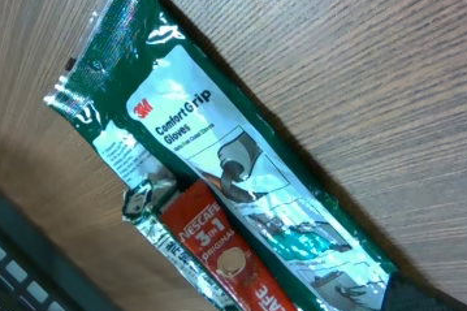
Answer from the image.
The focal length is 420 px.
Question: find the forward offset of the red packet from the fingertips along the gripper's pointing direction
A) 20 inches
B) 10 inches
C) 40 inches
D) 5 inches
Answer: D) 5 inches

